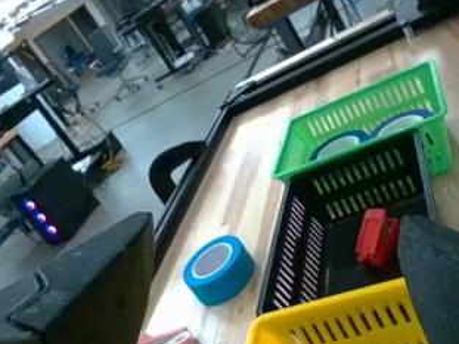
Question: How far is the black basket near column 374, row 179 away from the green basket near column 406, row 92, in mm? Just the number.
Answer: 118

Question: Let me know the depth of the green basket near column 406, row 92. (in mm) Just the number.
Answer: 454

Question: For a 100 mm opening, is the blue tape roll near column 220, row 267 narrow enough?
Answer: yes

